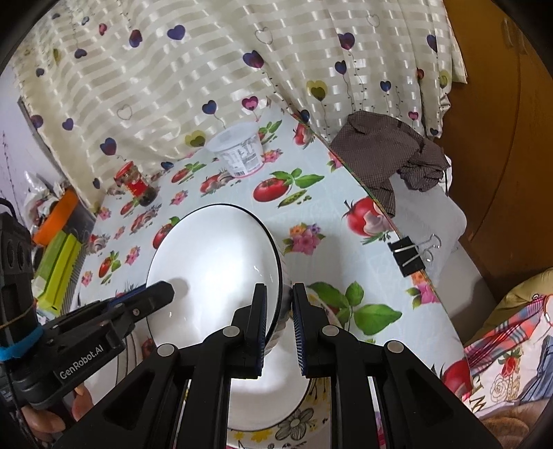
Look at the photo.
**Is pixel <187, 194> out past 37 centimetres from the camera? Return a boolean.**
True

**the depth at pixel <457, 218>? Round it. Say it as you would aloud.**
Forty-nine centimetres.

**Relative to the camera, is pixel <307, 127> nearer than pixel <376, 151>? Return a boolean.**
True

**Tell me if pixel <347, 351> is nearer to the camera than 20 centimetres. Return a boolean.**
True

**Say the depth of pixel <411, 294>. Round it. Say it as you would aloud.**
Twenty centimetres.

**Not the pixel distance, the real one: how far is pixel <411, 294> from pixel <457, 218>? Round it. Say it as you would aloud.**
Fifty-two centimetres.

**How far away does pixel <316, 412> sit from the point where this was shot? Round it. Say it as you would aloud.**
Thirteen centimetres.

